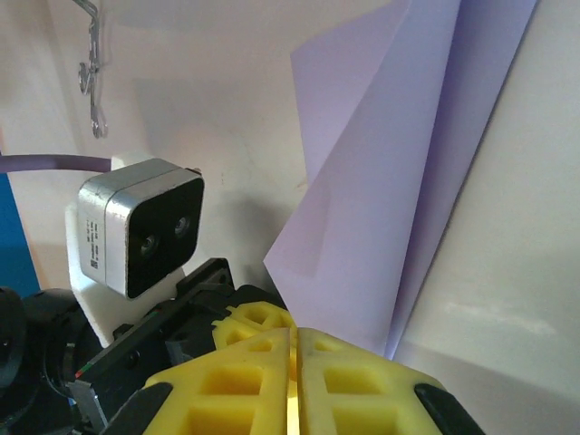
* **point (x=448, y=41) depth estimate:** 90 millimeters.
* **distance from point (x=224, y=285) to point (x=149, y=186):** 65 millimeters.
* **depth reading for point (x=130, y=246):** 118 millimeters.
